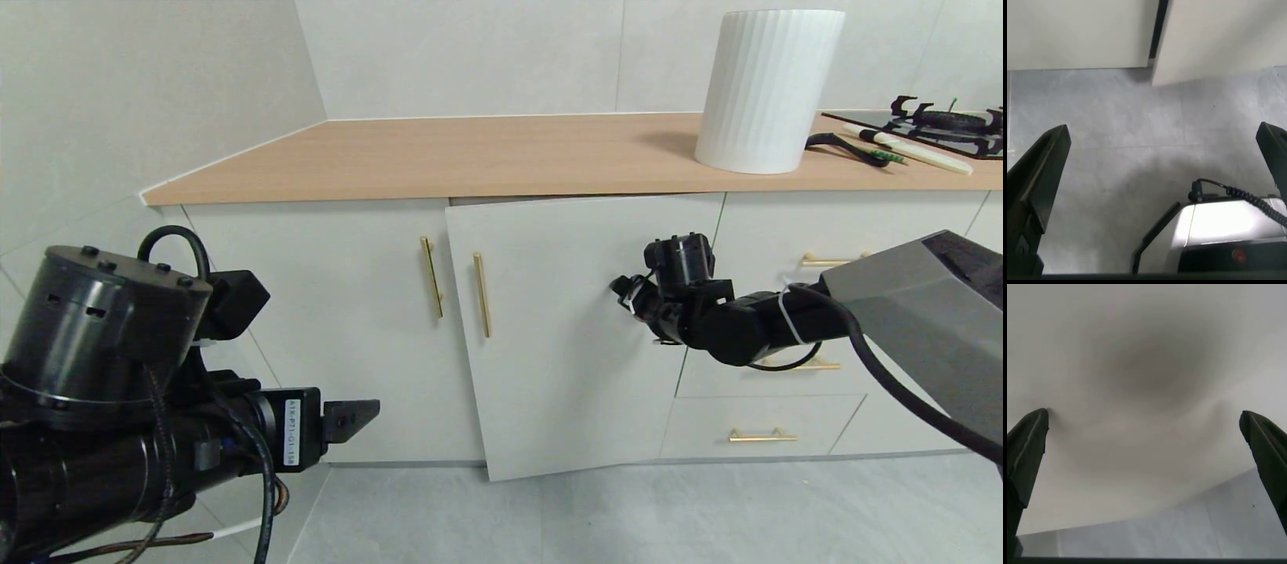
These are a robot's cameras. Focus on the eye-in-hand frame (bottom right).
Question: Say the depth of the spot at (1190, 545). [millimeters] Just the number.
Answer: 681

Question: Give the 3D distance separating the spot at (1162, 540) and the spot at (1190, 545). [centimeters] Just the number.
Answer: 8.2

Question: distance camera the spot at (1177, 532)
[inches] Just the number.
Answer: 27.8

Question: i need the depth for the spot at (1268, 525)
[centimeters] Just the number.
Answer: 60.5

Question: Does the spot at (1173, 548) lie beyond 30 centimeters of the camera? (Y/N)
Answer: Y.

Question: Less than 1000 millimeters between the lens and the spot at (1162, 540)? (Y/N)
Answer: Y.

